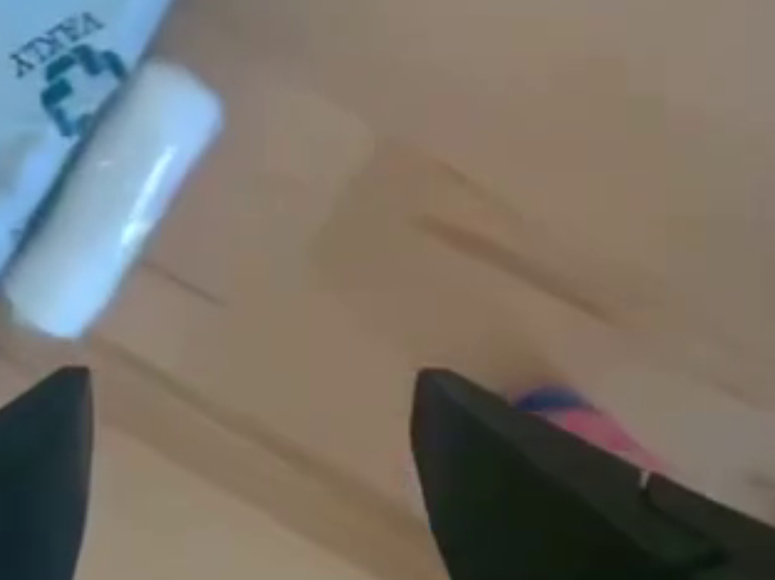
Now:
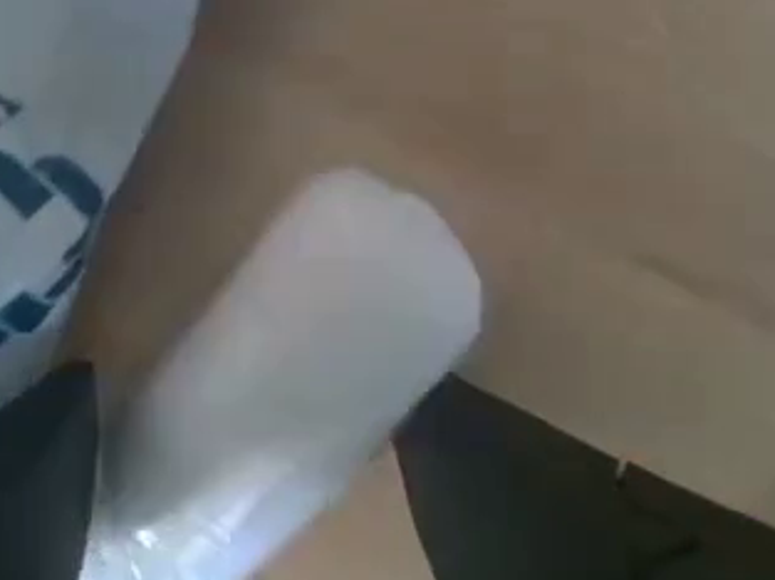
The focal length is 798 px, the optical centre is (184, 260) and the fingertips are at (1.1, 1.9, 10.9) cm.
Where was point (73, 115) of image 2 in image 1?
[122, 33]
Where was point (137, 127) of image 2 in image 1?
[137, 42]
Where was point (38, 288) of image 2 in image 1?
[92, 110]
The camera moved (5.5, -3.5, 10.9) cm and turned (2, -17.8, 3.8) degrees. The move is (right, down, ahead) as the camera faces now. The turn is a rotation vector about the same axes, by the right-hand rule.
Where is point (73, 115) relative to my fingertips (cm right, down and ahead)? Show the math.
Match in image 1: (122, 33)
Lens distortion: small
With the camera's turn undone = (122, 33) rotated by (-2, 17.8, -3.8) degrees = (358, 55)
Shift in x = 358 - 73 = 285 px
Pixels from centre = 358 - 184 = 174 px
Depth = (focal length * move right - pixels from centre * move ahead) / shift = (798 * 5.5 - 174 * 10.9) / 285 = (4389 - 1896.6) / 285 = 2492.4 / 285 = 8.7 cm
Right of the camera = (x - centre x) * depth / focal length = (73 - 184) * 8.7 / 798 = -1.2 cm
Down from the camera = (y - centre y) * depth / focal length = (115 - 260) * 8.7 / 798 = -1.6 cm
Offset = (right, down, depth) - fingertips = (-1.2, -1.6, 8.7) - (1.1, 1.9, 10.9) = (-2.3, -3.5, -2.2) cm
If I closed now, would that point be between the fingertips? no
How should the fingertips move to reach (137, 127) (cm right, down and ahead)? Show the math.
Match in image 1: (137, 42)
Lens distortion: small
With the camera's turn undone = (137, 42) rotated by (-2, 17.8, -3.8) degrees = (374, 62)
Shift in x = 374 - 137 = 237 px
Pixels from centre = 374 - 184 = 190 px
Depth = (focal length * move right - pixels from centre * move ahead) / shift = (798 * 5.5 - 190 * 10.9) / 237 = (4389 - 2071) / 237 = 2318 / 237 = 9.8 cm
Right of the camera = (x - centre x) * depth / focal length = (137 - 184) * 9.8 / 798 = -0.6 cm
Down from the camera = (y - centre y) * depth / focal length = (127 - 260) * 9.8 / 798 = -1.6 cm
Offset = (right, down, depth) - fingertips = (-0.6, -1.6, 9.8) - (1.1, 1.9, 10.9) = (-1.7, -3.5, -1.1) cm
If I closed now, would that point be between the fingertips? no
